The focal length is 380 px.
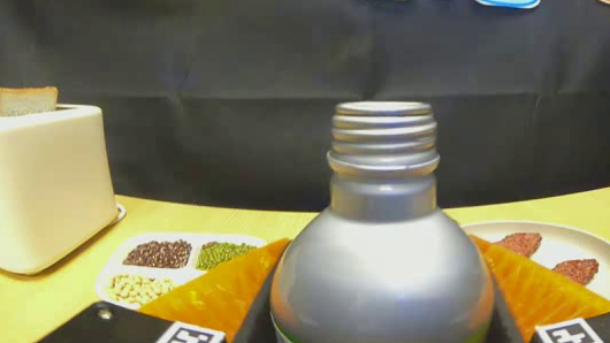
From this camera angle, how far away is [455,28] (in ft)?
1.596

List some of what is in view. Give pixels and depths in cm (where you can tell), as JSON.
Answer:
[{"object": "white toaster", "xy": [21, 183]}, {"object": "white plate", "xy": [603, 260], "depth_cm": 25.7}, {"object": "silver bottle", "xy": [381, 289], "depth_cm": 9.0}]

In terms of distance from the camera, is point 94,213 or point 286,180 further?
point 286,180

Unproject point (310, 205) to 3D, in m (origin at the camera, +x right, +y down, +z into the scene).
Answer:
(0.006, 0.059, 0.570)

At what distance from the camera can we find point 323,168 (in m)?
0.553

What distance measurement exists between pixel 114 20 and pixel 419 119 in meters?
0.602

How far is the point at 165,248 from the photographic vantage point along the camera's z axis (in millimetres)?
320

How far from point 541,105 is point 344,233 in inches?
22.01

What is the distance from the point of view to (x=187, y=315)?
0.101 meters

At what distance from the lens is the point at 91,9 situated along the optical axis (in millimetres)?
516

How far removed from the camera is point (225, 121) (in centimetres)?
54.5

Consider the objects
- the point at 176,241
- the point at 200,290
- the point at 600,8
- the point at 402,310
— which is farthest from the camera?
the point at 600,8

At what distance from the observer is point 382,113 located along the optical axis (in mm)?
97

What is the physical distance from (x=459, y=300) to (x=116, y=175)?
2.003ft

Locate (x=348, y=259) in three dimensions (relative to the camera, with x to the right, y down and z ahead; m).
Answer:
(0.010, 0.027, 0.098)

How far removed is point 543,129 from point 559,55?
0.146 m

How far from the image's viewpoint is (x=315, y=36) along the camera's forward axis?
19.85 inches

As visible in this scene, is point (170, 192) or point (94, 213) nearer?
point (94, 213)
